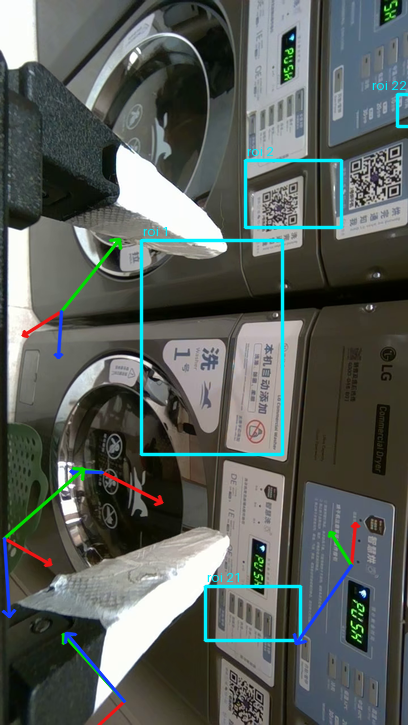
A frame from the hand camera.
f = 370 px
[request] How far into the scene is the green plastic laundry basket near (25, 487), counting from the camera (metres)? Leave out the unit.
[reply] 0.924
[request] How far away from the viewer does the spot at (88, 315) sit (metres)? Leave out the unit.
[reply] 0.972
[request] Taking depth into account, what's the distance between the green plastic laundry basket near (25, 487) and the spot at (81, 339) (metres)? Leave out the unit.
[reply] 0.402
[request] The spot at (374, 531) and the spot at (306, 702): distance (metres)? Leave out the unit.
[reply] 0.248
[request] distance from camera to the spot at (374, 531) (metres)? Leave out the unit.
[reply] 0.402
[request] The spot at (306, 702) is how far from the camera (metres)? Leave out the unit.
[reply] 0.452
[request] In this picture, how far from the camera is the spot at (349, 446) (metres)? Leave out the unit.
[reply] 0.430
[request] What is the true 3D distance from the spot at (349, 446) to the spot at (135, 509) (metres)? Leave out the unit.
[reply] 0.473
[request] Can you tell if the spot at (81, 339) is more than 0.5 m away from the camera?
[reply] yes
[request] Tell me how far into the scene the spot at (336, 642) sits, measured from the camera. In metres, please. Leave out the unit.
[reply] 0.423
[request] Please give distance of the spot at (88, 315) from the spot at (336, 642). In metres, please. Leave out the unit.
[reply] 0.845
